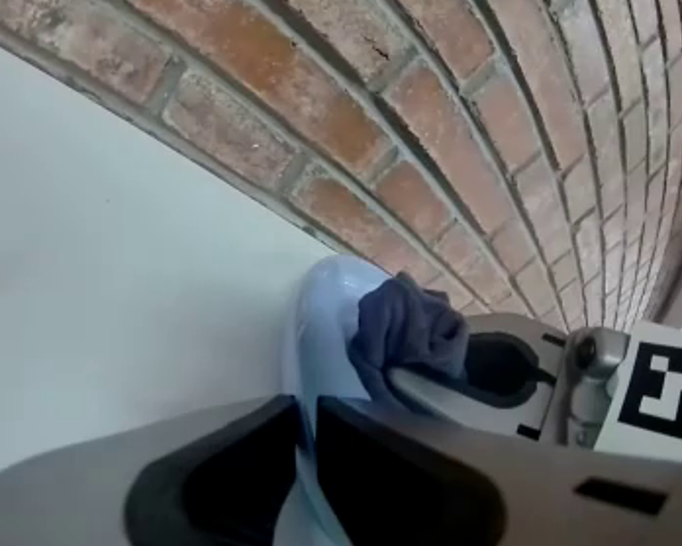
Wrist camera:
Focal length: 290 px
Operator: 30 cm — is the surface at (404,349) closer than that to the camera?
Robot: Yes
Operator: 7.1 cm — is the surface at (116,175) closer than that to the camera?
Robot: No
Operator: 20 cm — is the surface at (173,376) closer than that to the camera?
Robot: Yes
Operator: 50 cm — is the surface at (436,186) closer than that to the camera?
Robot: Yes
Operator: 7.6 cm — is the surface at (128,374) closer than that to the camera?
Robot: No
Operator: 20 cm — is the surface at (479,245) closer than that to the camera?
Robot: No
